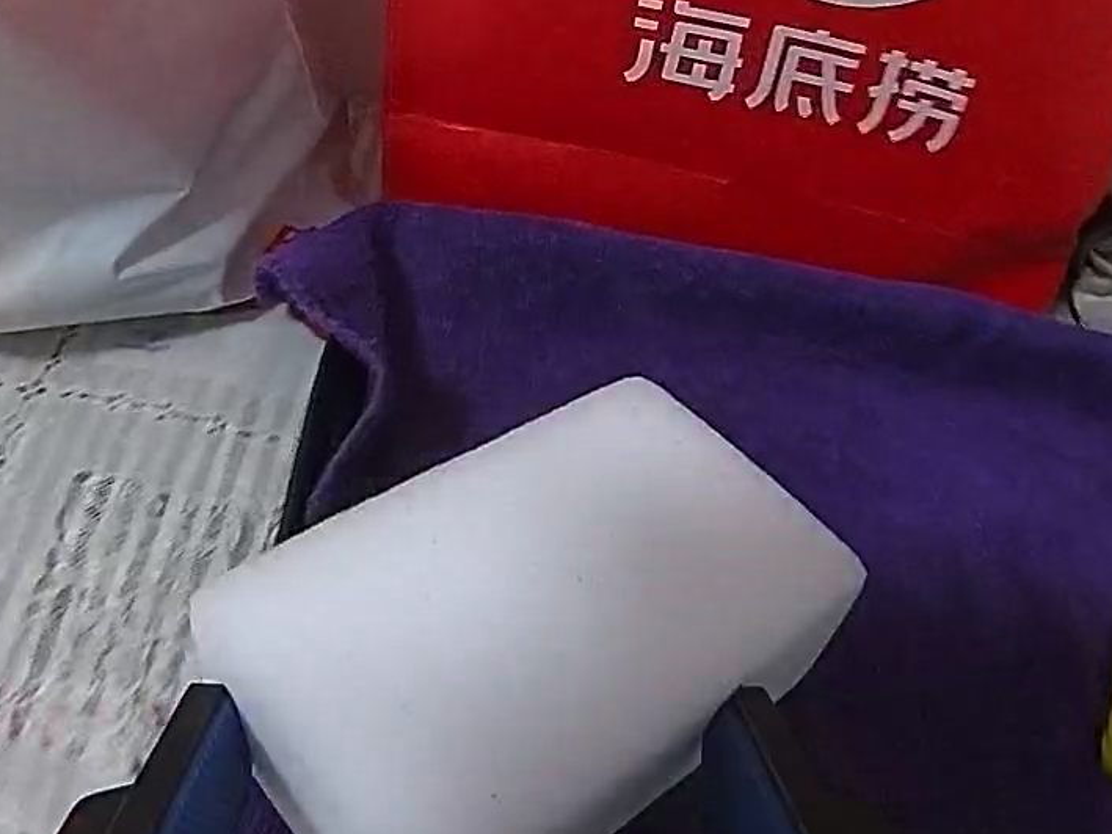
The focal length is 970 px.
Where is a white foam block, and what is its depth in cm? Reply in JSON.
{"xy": [524, 612], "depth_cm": 11.8}
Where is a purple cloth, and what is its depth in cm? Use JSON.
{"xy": [963, 438], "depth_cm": 27.5}
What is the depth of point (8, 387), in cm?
25.1
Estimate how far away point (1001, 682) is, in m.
0.223
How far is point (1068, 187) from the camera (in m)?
0.245
